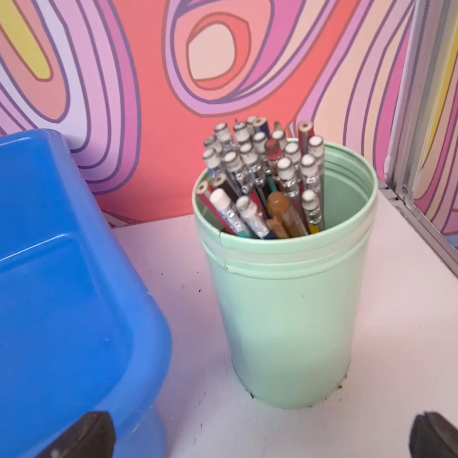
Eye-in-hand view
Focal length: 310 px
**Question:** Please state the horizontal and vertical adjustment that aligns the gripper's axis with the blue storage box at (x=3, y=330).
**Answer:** Left 27.2cm, down 11.9cm

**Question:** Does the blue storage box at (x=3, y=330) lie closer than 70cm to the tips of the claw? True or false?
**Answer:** True

